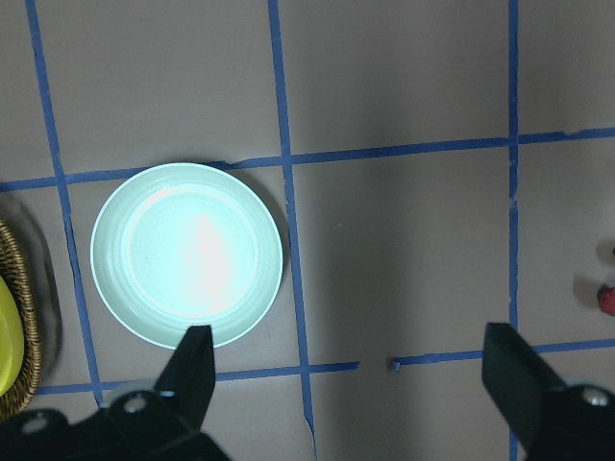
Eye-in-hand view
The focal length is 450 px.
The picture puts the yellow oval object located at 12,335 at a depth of 459 millimeters.
